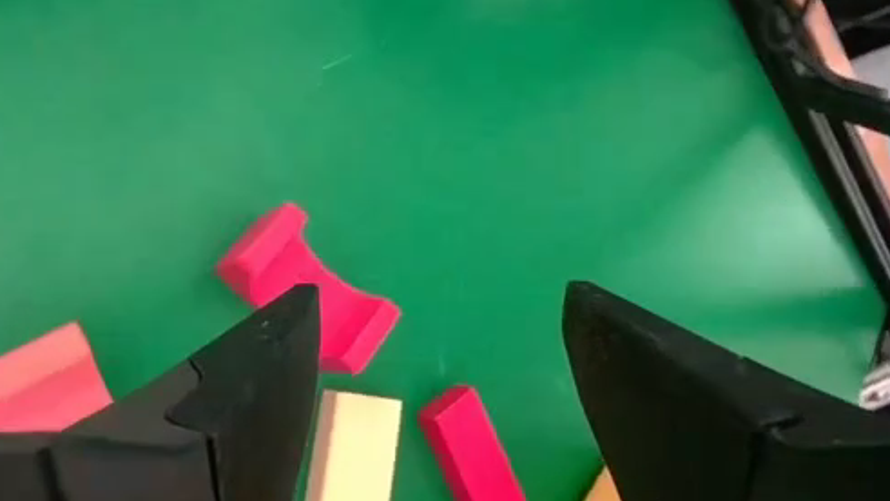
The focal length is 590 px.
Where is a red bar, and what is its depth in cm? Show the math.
Pixel: (475, 460)
Edge pixels: (446, 482), (505, 455)
Size in pixels = √((505 − 446)² + (482 − 455)²) = 65 px
Actual size ≈ 2.9 cm
Distance = focal length × actual size ÷ size in pixels = 590 × 2.9 ÷ 65 = 26.3 cm
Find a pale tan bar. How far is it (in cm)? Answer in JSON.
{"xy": [350, 460], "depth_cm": 22.0}
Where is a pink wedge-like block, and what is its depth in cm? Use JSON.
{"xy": [29, 378], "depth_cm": 15.9}
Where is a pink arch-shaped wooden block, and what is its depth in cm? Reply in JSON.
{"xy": [338, 313], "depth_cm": 22.3}
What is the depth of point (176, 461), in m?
0.052
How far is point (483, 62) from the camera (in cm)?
30.0
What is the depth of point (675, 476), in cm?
7.1
